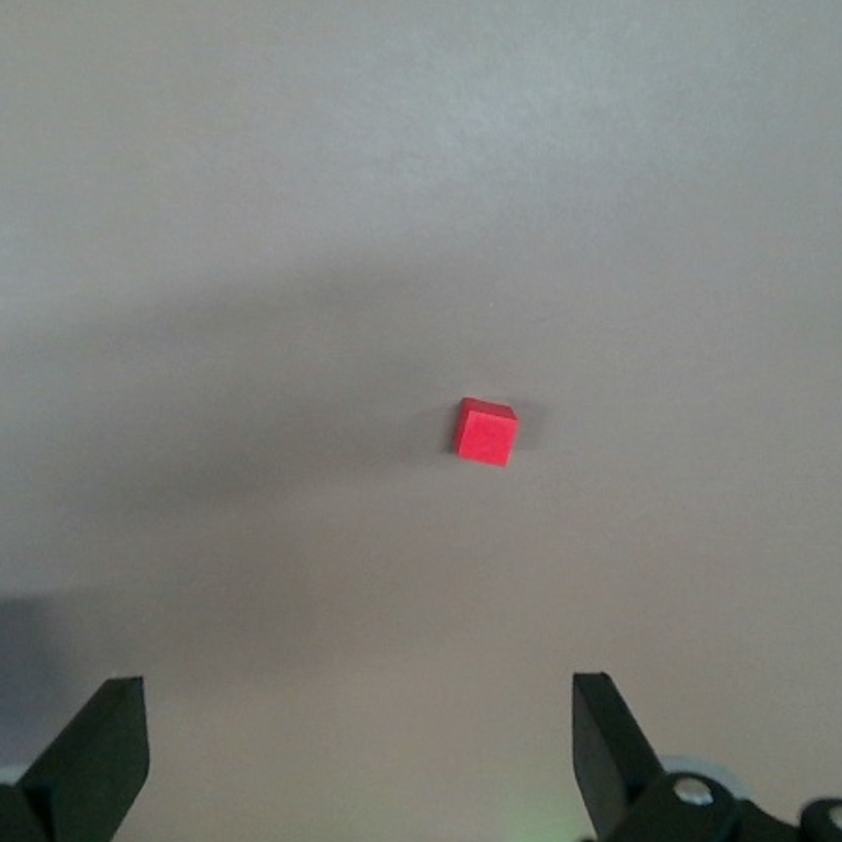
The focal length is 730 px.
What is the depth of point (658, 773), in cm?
11.4
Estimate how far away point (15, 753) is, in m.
0.62
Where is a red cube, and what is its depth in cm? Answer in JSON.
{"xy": [488, 424], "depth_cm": 50.2}
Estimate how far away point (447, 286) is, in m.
0.51
